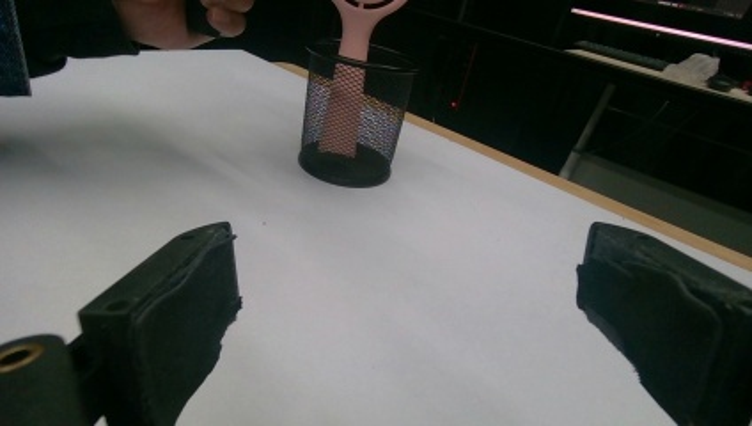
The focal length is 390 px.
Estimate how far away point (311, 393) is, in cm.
15.9
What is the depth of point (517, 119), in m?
1.72
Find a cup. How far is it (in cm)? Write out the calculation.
Location: (359, 91)
Edge pixels: (350, 185), (362, 63)
Span in the image = √((362 - 350)² + (185 - 63)²) = 123 px
True span ≈ 9.5 cm
Depth = focal length × true span / span in the image = 390 × 9.5 / 123 = 30.1 cm
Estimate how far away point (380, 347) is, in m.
0.19
